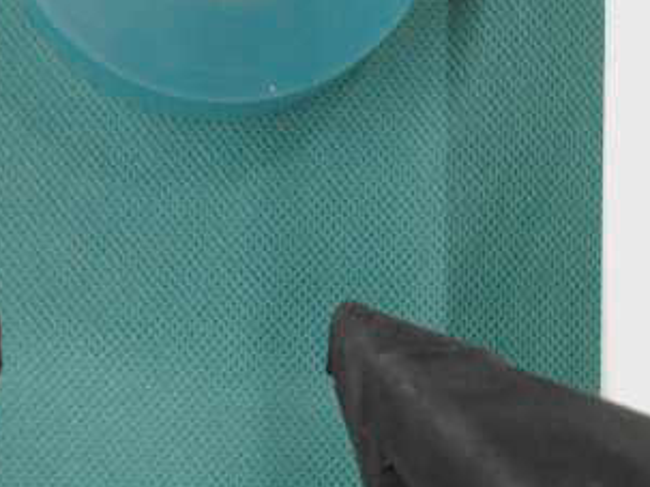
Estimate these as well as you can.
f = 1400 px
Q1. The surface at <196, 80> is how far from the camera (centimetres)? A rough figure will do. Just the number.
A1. 22

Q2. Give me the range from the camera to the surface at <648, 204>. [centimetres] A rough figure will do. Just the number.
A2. 21

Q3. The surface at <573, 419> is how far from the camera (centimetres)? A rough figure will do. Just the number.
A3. 11

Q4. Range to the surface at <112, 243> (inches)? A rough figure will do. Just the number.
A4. 9

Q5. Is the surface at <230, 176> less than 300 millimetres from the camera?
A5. yep

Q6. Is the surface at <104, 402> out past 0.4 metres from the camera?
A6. nope

